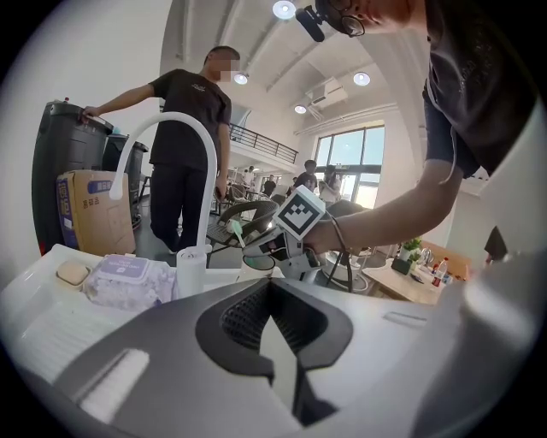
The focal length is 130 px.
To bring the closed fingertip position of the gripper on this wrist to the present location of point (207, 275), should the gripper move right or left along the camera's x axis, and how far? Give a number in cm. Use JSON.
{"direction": "left", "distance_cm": 16.9}

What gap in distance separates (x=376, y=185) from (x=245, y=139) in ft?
18.277

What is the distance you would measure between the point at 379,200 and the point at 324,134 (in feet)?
13.975

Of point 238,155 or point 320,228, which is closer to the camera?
point 320,228

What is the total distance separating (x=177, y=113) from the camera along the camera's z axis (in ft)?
0.488

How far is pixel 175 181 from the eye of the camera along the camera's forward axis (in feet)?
1.826

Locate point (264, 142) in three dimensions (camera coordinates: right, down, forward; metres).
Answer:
(-0.321, -3.598, 5.684)

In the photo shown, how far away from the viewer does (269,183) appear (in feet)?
13.844

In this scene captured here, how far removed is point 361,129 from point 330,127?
5.015ft

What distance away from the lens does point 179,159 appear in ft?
1.738

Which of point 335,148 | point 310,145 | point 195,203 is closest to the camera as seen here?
point 195,203

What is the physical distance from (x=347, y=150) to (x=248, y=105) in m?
4.805

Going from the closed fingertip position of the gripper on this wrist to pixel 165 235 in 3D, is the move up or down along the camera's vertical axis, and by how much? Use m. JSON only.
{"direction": "down", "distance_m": 0.060}

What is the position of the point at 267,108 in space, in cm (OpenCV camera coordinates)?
(-15.2, -511.2, 498.1)

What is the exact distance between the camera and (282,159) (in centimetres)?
623.0

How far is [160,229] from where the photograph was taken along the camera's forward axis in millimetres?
607

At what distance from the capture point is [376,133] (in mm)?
3592

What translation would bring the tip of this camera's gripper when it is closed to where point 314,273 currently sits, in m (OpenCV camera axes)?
(0.483, 0.578, 1.230)

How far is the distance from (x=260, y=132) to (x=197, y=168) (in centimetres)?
611.0

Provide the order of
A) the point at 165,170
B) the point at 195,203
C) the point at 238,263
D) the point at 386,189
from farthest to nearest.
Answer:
the point at 386,189 → the point at 238,263 → the point at 195,203 → the point at 165,170

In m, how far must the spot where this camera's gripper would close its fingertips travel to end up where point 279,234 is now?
0.136

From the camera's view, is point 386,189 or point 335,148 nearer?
point 386,189

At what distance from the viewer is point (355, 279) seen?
1316 mm

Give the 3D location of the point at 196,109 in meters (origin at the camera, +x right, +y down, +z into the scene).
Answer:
(-0.397, -0.574, 0.505)

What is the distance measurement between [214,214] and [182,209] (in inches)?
100.50

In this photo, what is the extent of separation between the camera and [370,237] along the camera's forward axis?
0.644 feet

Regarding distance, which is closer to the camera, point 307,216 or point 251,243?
point 307,216
